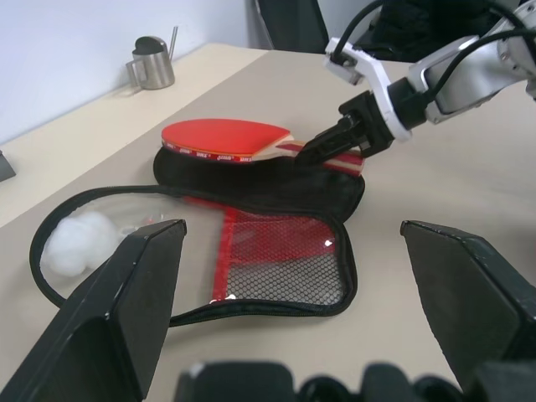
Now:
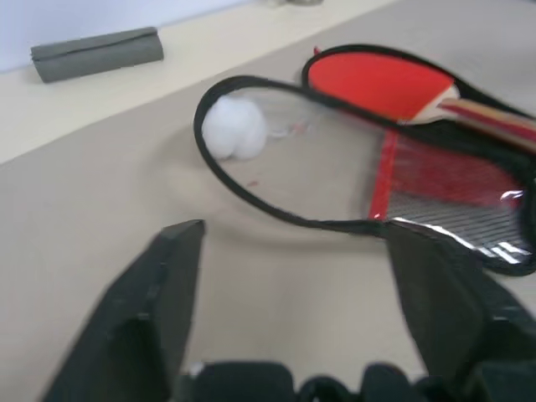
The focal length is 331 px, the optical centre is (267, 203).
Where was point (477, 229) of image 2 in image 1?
[303, 282]
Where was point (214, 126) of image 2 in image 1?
[58, 253]
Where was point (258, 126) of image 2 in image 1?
[106, 237]
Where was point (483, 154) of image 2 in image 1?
[305, 211]
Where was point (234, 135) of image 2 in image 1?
[81, 253]
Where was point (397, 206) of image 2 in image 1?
[237, 280]
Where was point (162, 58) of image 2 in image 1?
[13, 175]
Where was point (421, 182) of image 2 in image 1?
[257, 252]
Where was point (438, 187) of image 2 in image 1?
[271, 251]
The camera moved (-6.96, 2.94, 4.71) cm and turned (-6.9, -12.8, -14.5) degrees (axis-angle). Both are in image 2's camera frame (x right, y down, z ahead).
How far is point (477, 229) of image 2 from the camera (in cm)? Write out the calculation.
Same point in image 1: (303, 282)
Lens distortion: small
Corrected for the turn = (303, 282) rotated by (6.9, 12.8, 14.5) degrees = (362, 260)
Parallax in x = 362 − 477 = -115 px
Pixels from centre = 362 − 267 = 95 px
Depth = (focal length × move right − pixels from centre × move ahead) / parallax = (331 × (-6.96) − 95 × 4.71) / (-115) = (-2303.76 − 447.45) / (-115) = -2751.21 / (-115) = 23.9 cm
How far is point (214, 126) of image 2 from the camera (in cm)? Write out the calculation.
Same point in image 1: (58, 253)
Lens distortion: small
Corrected for the turn = (58, 253) rotated by (6.9, 12.8, 14.5) degrees = (149, 171)
Parallax in x = 149 − 214 = -65 px
Pixels from centre = 149 − 267 = -118 px
Depth = (focal length × move right − pixels from centre × move ahead) / parallax = (331 × (-6.96) − (-118) × 4.71) / (-65) = (-2303.76 − (-555.78)) / (-65) = -1747.98 / (-65) = 26.9 cm
